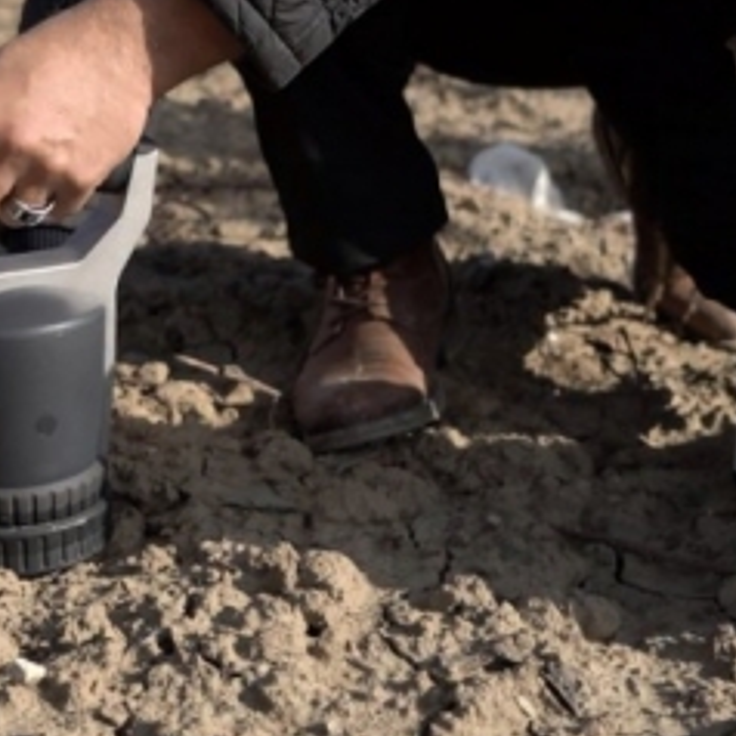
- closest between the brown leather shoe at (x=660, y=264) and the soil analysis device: The soil analysis device.
